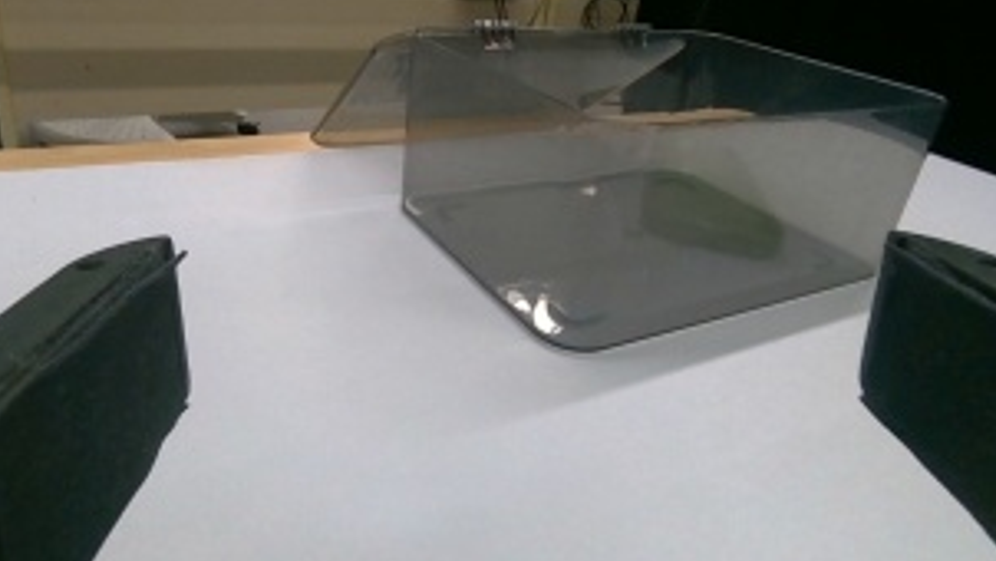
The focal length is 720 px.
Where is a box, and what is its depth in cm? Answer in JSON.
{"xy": [661, 176], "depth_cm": 26.5}
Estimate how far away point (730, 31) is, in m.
1.551
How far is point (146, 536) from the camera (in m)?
0.190
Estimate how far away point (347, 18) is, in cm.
153.8
